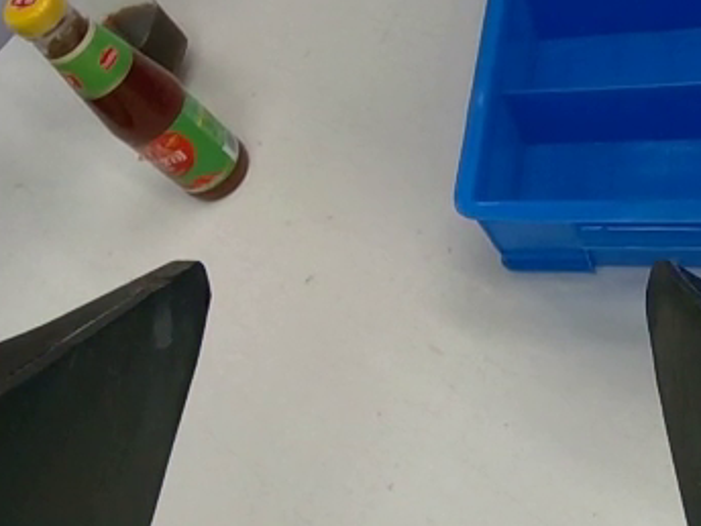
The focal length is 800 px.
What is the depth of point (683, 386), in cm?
12.7
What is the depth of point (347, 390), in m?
0.471
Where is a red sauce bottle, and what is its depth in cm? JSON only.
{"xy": [135, 96], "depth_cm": 48.3}
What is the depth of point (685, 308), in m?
0.126
